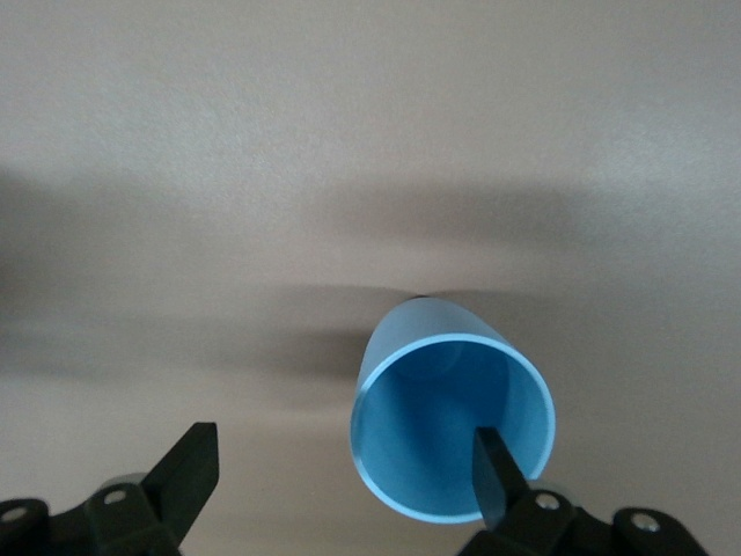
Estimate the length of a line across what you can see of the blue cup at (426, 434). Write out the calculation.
Physical size: about 7.8 cm
Edges: (374, 494), (508, 343)
Apparent size = sqrt((508 - 374)^2 + (494 - 343)^2) = 202 px
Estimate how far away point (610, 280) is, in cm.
26.4
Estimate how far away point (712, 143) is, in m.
0.247
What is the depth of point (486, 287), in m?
0.265
